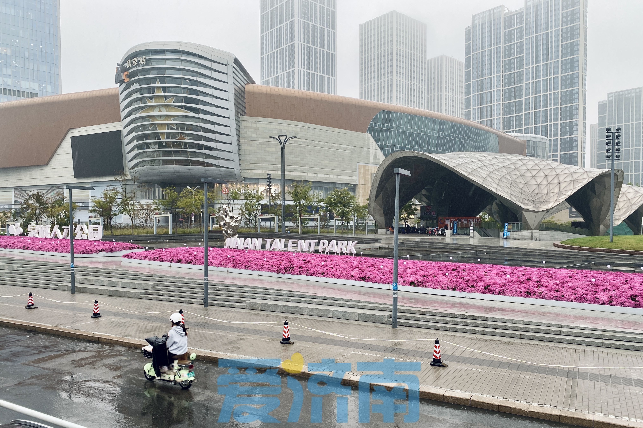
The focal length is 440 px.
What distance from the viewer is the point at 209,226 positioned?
7980 cm

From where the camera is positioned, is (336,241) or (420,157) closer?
(336,241)

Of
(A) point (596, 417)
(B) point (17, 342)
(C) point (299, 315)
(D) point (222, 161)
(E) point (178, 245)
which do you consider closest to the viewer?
(A) point (596, 417)

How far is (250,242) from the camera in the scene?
32.0 metres

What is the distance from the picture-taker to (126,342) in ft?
40.6

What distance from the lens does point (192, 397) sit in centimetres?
863

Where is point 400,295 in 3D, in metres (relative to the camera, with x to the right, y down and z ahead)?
(3.25, 3.36, 18.24)

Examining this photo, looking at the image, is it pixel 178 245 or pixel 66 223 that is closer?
pixel 178 245

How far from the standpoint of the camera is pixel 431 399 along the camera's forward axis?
8618 millimetres

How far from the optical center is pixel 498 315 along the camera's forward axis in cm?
1417

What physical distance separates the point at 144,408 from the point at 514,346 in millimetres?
9257

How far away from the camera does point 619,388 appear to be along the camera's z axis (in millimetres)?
8838

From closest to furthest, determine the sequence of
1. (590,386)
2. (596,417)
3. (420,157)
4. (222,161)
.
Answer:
(596,417) < (590,386) < (420,157) < (222,161)

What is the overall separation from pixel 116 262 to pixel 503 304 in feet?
76.7

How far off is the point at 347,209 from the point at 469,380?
56571 millimetres

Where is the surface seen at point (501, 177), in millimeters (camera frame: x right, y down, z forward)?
(21556, -4396, 53138)

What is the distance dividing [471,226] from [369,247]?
972 inches

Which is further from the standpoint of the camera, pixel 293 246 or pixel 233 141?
pixel 233 141

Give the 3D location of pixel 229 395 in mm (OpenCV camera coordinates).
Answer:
(-1793, 3557, 8670)

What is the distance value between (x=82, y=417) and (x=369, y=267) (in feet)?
49.5

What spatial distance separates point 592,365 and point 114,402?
10.3m

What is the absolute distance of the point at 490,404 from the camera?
8110 millimetres

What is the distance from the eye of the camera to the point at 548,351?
448 inches
